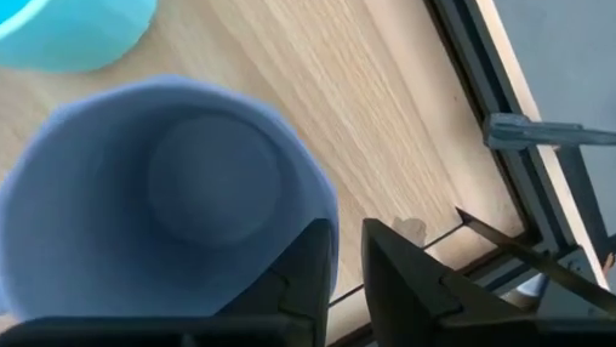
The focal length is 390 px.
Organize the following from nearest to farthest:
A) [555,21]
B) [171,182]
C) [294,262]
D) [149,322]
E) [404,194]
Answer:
1. [149,322]
2. [294,262]
3. [171,182]
4. [404,194]
5. [555,21]

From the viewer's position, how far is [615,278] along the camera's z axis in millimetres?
1225

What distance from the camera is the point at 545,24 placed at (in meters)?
1.06

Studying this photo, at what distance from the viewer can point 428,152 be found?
21.2cm

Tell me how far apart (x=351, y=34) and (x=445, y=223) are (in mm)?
115

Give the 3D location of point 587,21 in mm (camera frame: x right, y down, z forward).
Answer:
(787, -428, 1075)

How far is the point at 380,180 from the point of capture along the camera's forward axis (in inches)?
8.30

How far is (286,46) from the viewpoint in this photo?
0.20 metres

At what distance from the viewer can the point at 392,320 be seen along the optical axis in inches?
3.18

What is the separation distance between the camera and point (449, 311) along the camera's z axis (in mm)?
60

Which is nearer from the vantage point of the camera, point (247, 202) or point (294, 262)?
point (294, 262)

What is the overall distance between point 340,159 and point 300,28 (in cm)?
6.9

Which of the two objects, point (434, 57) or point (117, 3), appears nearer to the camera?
point (117, 3)

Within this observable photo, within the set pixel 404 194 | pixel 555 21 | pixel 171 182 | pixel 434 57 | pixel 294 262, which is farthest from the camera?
pixel 555 21

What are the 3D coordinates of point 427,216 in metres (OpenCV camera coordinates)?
(0.066, 0.024, 0.217)

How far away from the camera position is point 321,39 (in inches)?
7.74

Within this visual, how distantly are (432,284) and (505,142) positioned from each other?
192 mm

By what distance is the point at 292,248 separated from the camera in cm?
8.5

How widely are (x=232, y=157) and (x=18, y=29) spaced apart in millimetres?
101

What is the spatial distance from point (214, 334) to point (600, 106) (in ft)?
4.62

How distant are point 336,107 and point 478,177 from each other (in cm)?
11.8

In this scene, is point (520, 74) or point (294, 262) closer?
point (294, 262)

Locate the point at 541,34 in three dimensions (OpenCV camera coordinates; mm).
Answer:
(648, -386, 1066)
